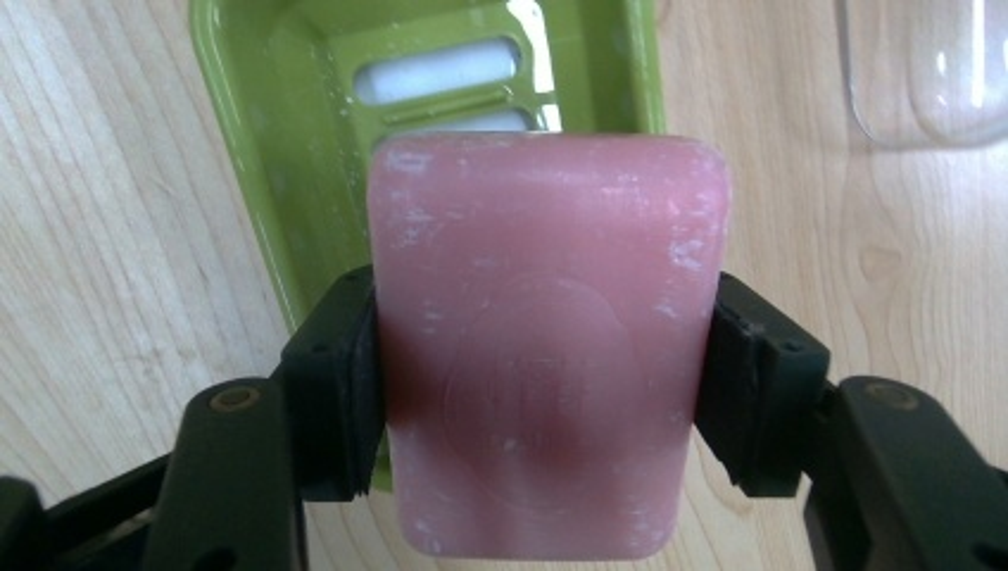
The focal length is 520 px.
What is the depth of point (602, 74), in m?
0.120
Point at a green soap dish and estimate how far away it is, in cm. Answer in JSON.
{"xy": [334, 74], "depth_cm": 12.4}
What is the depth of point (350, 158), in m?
0.130
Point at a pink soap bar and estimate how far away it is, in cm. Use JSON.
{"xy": [547, 234], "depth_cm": 7.1}
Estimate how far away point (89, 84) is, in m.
0.130
